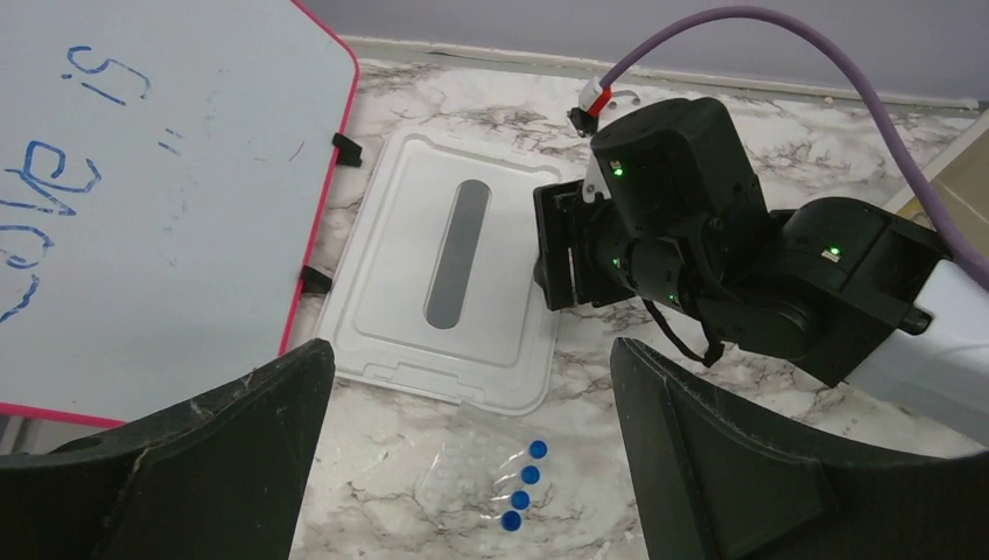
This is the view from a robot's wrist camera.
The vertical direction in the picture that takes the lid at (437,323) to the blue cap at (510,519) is down.
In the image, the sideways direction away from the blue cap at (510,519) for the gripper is left.
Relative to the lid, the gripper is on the right.
